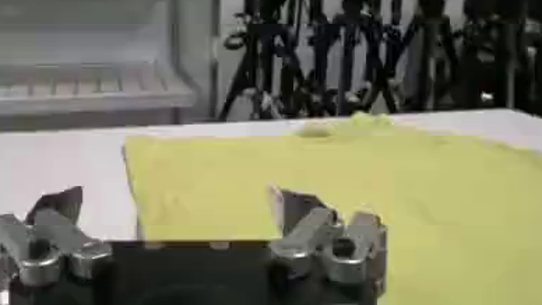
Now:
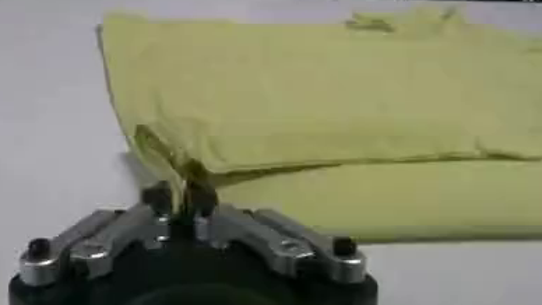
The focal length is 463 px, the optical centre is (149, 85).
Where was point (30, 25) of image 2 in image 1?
[50, 166]
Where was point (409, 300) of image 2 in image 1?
out of view
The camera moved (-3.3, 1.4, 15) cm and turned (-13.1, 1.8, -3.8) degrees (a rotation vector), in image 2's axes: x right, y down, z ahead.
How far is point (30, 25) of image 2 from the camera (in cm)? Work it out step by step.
Match in image 1: (50, 166)
Lens distortion: small
Without the rotation = (50, 166) rotated by (13.1, -1.8, 3.8) degrees = (34, 52)
Parallax in y = 52 - 25 = 27 px
Pixels from centre = 52 - 85 = -33 px
Depth = (focal length * move down - pixels from centre * move ahead) / parallax = (463 * 1.4 - (-33) * 15) / 27 = (648.2 - (-495)) / 27 = 1143.2 / 27 = 42.3 cm
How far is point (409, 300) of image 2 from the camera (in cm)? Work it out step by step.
Match in image 1: out of view, so can't triangulate
Depth ≈ 18.2 cm
